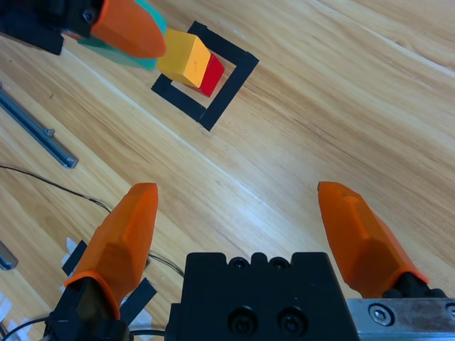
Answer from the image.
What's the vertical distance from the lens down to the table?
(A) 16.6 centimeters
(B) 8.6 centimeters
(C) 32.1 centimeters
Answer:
C
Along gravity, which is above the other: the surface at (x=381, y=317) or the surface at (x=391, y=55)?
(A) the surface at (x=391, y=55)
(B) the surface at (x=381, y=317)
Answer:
B
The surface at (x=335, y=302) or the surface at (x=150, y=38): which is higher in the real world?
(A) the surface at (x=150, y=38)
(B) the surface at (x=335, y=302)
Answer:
B
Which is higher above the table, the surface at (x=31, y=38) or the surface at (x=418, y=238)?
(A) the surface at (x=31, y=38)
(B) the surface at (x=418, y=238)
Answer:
A
